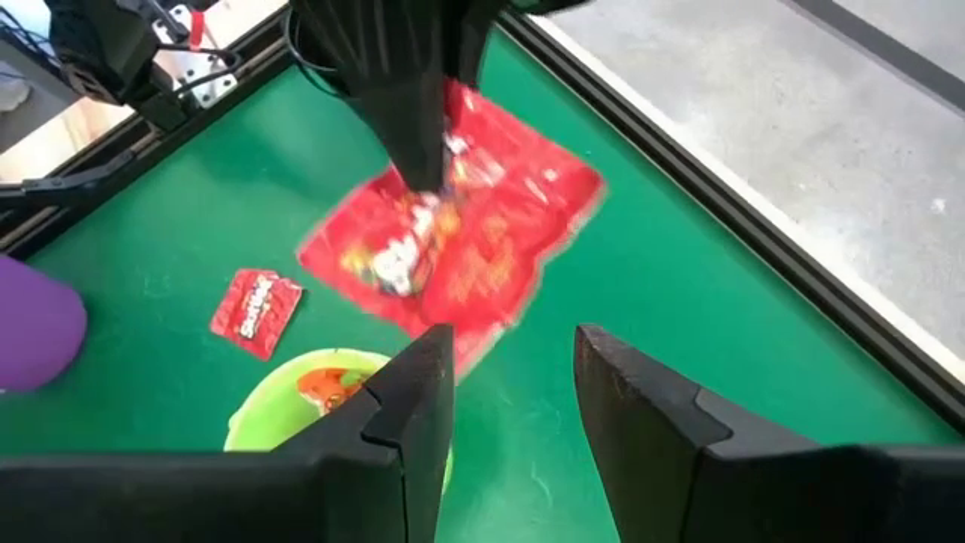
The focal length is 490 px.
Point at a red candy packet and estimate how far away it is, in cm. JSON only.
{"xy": [252, 315], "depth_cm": 48.1}
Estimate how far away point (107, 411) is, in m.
0.49
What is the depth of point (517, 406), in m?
0.41
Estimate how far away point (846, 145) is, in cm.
126.6
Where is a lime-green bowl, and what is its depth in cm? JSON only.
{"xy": [276, 414], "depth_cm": 35.6}
